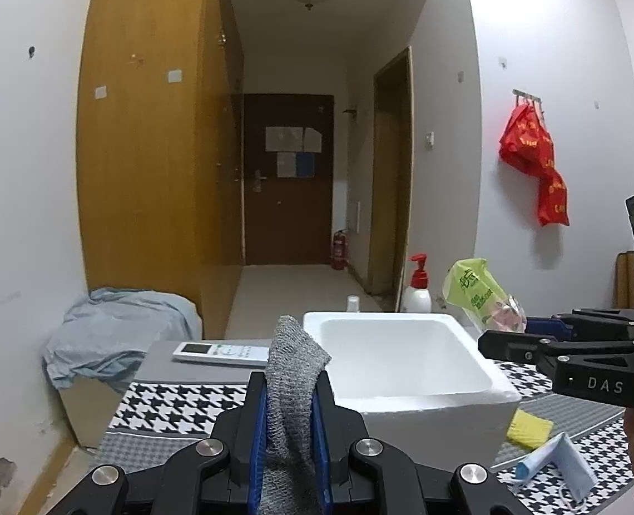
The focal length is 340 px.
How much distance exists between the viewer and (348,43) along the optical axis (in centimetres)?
322.2

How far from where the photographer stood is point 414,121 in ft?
6.889

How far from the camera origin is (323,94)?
12.273ft

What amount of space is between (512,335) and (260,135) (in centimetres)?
394.2

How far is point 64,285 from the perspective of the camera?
1.186 metres

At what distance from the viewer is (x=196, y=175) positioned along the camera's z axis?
4.642 ft

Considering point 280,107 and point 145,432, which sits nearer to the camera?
point 145,432

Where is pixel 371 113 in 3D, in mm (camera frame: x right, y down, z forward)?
(521, -1340, 2955)

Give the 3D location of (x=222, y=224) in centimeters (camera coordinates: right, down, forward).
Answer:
(-64.2, -23.4, 228.8)

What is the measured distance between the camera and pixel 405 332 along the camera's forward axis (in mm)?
370

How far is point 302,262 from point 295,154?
1.299 metres

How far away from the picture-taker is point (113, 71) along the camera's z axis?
1.191m

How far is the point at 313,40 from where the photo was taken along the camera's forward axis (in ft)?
10.567

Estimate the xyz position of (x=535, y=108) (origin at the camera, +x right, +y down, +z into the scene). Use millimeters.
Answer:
(1134, -795, 1385)

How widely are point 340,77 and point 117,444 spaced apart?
4183 millimetres

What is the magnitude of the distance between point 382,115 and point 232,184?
4.765ft

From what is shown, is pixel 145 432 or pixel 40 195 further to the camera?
pixel 40 195

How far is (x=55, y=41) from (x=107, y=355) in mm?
1322

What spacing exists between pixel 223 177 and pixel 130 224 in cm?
101.9

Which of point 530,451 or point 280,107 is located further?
point 280,107

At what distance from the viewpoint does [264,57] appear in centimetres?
355.0

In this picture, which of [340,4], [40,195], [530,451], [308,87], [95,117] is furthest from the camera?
[308,87]

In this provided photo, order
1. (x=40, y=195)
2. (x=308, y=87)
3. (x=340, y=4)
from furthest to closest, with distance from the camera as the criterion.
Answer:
1. (x=308, y=87)
2. (x=340, y=4)
3. (x=40, y=195)
